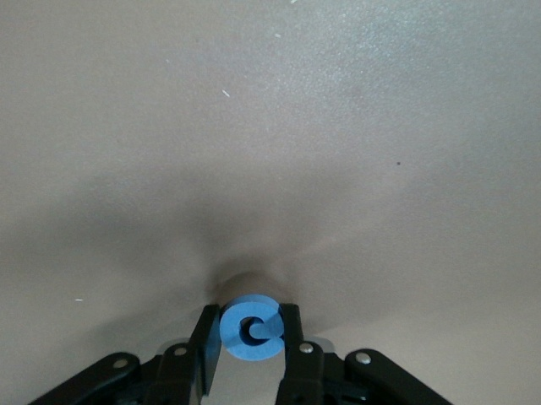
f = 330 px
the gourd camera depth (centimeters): Not in the image
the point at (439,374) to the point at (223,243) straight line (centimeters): 12.9
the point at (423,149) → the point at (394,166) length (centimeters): 1.5
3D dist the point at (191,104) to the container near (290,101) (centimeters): Not in view
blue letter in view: 1
